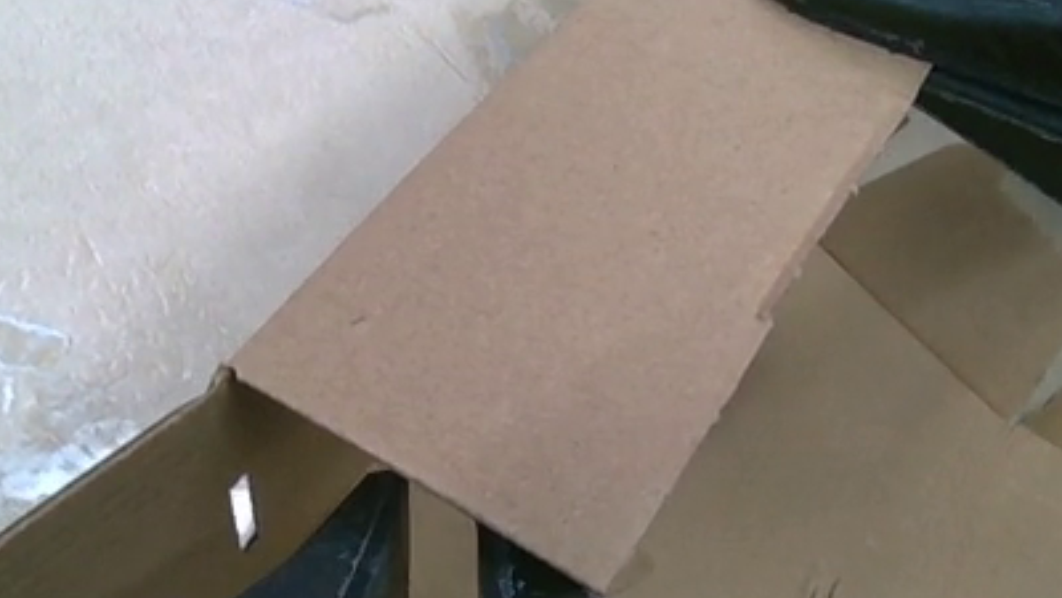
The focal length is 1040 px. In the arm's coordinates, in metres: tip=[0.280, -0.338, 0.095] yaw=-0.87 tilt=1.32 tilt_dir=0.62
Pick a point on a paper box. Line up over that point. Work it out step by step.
Paper box: at (532, 336)
Where the gripper would land: (443, 503)
Error right in the picture ≈ 0.003 m
Error up in the picture ≈ 0.013 m
Picture right, in the arm's axes = (cos(yaw), sin(yaw)) = (cos(-0.87), sin(-0.87)) = (0.645, -0.764)
Picture up, in the arm's axes = (-sin(yaw), cos(yaw)) = (0.764, 0.645)
Move = error right · picture right + error up · picture up = 0.003 · (0.645, -0.764) + 0.013 · (0.764, 0.645) = (0.012, 0.006) m
New position = tip + move = (0.280, -0.338) + (0.012, 0.006) = (0.292, -0.332) m
Distance to move = √(0.012² + 0.006²) = 0.013 m
Lined up before moving (within 0.02 m)? 0.013 < 0.02, so yes
